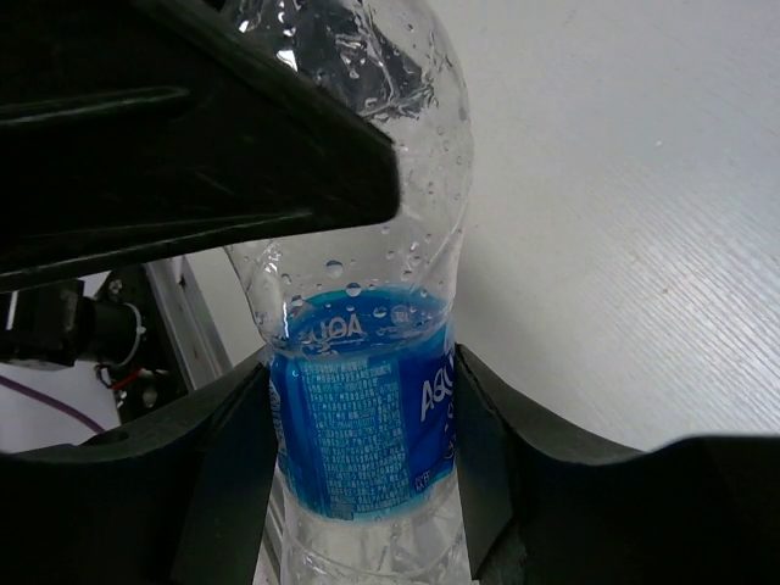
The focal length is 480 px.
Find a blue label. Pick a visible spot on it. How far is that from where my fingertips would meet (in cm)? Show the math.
Where the fingertips would meet: pixel (370, 353), depth ≈ 14.9 cm
Blue label: pixel (361, 407), depth ≈ 10.8 cm
Ahead = object depth − fingertip depth = 10.8 − 14.9 = -4.1 cm
Right of the fingertips ≈ 0.0 cm
Down from the fingertips ≈ 0.8 cm
Total distance = √(ahead² + right² + down²) = √((-4.1)² + 0.0² + 0.8²) = 4.2 cm
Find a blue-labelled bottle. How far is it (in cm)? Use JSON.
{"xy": [350, 304], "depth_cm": 11.5}
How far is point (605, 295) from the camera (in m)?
0.280
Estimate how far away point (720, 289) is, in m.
0.251
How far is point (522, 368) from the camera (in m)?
0.296
